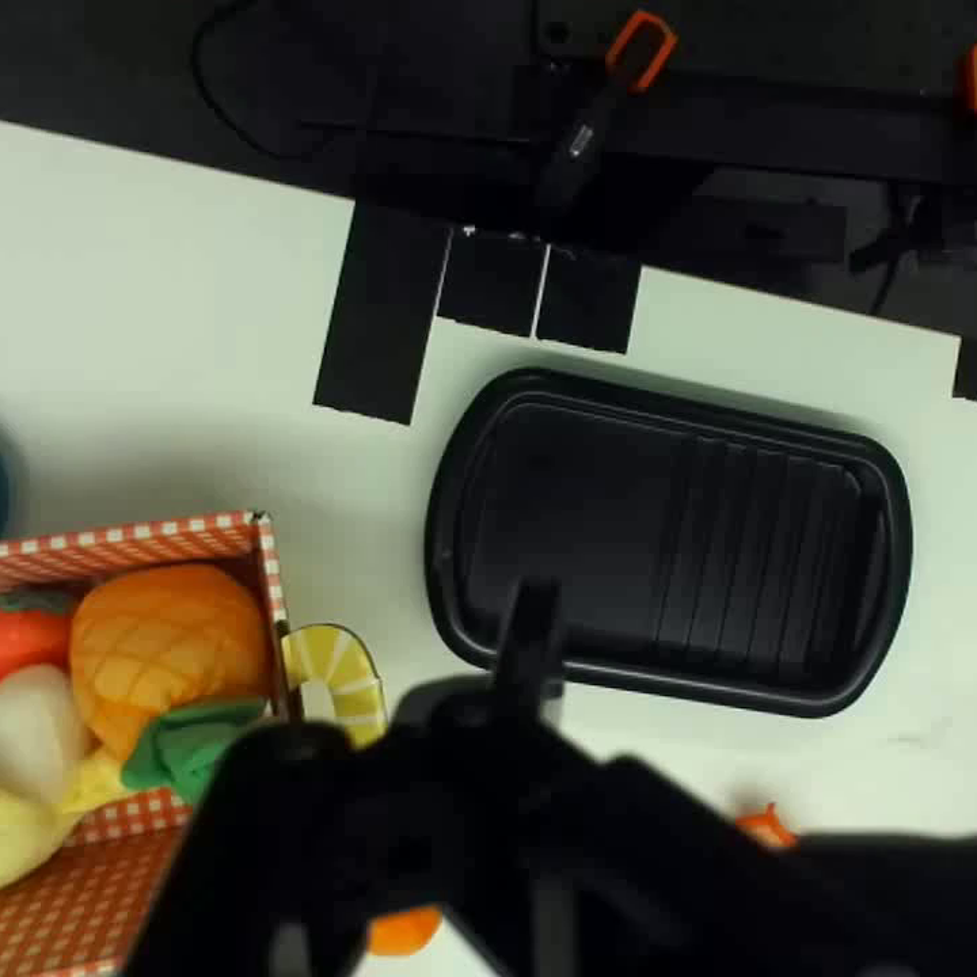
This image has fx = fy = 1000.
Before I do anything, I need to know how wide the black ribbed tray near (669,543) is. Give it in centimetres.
Close to 15.7 centimetres.
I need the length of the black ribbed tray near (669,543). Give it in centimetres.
It's 25.9 centimetres long.
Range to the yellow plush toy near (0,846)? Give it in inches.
Looks like 16.7 inches.
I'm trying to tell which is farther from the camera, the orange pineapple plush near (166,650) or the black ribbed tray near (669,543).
the black ribbed tray
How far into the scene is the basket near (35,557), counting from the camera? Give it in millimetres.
It's 394 millimetres away.
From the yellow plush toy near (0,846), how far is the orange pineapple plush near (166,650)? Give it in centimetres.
Somewhere around 11.8 centimetres.
